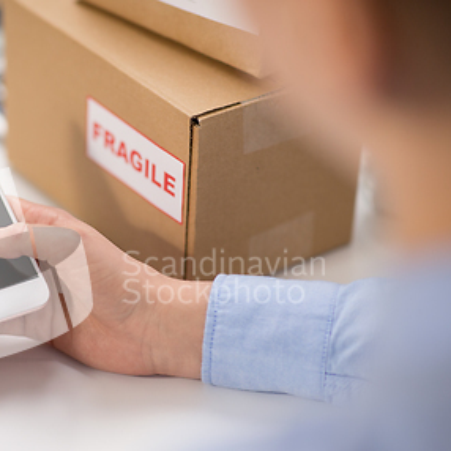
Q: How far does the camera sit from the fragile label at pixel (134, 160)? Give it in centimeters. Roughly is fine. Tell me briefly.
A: The camera is separated from the fragile label at pixel (134, 160) by 63 centimeters.
